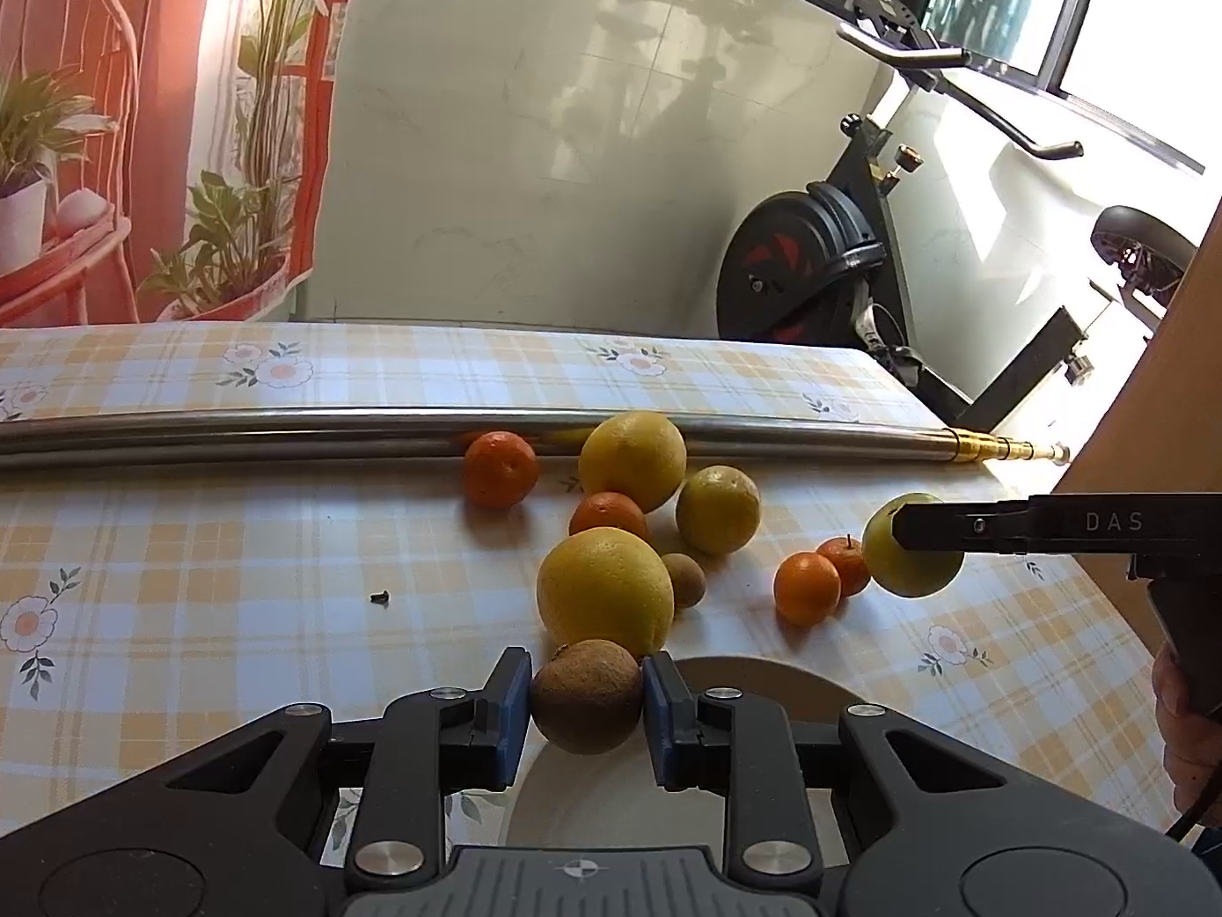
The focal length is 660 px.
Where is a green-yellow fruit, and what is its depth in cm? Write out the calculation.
Pixel: (602, 587)
Opposite edges: (536, 579), (673, 600)
Apparent size = √((673 − 536)² + (600 − 579)²) = 139 px
Actual size ≈ 5.5 cm
Depth = focal length × actual size ÷ apparent size = 660 × 5.5 ÷ 139 = 26.1 cm
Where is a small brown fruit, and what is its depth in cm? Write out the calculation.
Pixel: (690, 583)
Opposite edges: (679, 554), (694, 605)
Apparent size = √((694 − 679)² + (605 − 554)²) = 53 px
Actual size ≈ 2.5 cm
Depth = focal length × actual size ÷ apparent size = 660 × 2.5 ÷ 53 = 31.1 cm
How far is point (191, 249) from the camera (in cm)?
76.3
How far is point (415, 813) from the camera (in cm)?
6.9
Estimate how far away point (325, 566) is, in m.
0.284
